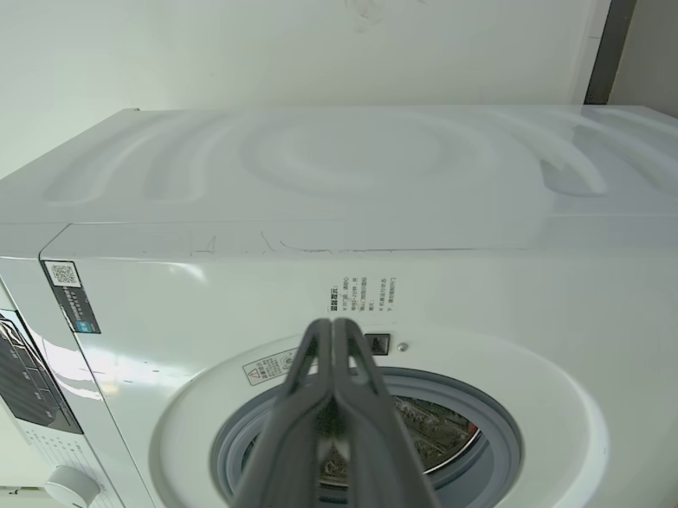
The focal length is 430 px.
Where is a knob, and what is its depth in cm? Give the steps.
Location: (71, 487)
Edges: (50, 477), (94, 498)
Apparent size = sqrt((94 - 50)^2 + (498 - 477)^2) = 49 px
Physical size ≈ 5.3 cm
Distance = focal length * physical size / apparent size = 430 * 5.3 / 49 = 46.5 cm
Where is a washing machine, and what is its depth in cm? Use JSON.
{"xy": [605, 279], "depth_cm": 31.2}
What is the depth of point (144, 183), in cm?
41.0
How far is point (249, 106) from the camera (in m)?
0.834
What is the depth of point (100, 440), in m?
0.431
